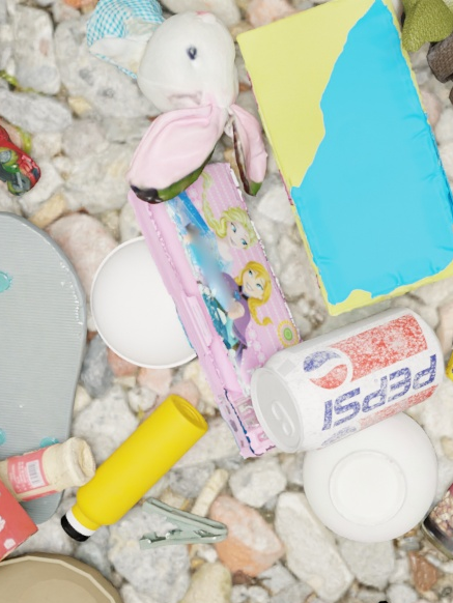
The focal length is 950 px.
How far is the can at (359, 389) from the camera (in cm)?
72.0
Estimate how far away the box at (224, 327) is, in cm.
74.3
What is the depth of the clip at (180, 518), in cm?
80.4
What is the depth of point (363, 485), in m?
0.737
